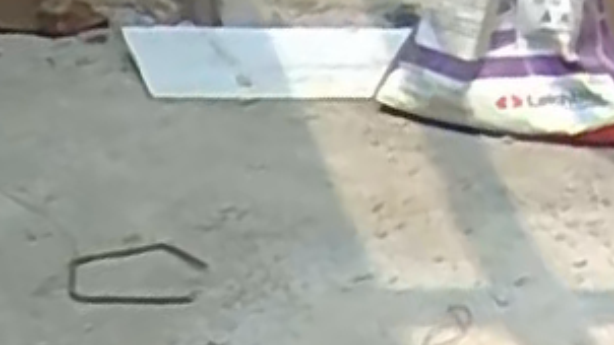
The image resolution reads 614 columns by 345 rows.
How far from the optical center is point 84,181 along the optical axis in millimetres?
1183

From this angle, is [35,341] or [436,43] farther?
[436,43]

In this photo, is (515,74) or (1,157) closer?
(1,157)

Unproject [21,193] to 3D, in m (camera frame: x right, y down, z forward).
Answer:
(-0.268, 0.020, 1.141)

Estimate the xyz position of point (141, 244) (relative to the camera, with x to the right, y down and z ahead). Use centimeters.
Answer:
(-14.6, 6.4, 106.2)

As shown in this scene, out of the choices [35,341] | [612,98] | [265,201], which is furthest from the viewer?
[612,98]

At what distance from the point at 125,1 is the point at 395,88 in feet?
2.006

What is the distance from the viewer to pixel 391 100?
1510mm

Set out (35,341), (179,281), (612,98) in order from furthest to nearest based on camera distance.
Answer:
1. (612,98)
2. (179,281)
3. (35,341)

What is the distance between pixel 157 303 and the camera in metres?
0.962

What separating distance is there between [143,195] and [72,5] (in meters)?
0.708

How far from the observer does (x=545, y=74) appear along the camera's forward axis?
1.442 metres

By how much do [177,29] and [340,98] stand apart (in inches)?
11.26

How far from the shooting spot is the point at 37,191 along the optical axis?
1.152 meters

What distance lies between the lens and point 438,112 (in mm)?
1460

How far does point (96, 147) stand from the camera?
1287 mm

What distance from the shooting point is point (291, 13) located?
2.069 metres

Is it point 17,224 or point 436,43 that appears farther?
point 436,43

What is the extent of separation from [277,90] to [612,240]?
0.576m

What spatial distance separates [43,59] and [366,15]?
0.654 meters

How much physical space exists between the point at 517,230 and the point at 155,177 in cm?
37.3

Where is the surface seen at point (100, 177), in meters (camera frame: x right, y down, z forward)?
(-0.205, 0.005, 1.201)

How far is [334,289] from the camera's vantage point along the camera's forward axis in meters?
1.017
